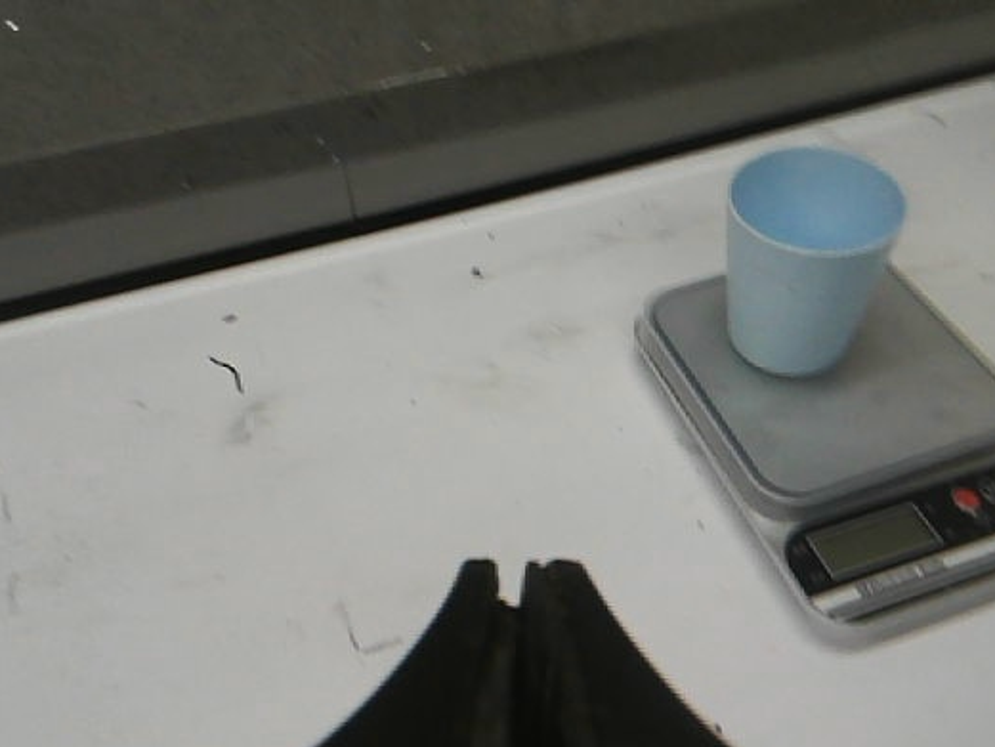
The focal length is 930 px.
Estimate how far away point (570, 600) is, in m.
0.108
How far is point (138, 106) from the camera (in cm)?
51.5
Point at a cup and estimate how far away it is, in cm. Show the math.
Location: (810, 258)
Endpoints: (751, 364), (837, 152)
Size in the image = sqrt((837 - 751)^2 + (364 - 152)^2) = 229 px
Physical size ≈ 10.3 cm
Depth = focal length * physical size / size in the image = 930 * 10.3 / 229 = 41.8 cm
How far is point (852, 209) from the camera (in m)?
0.426
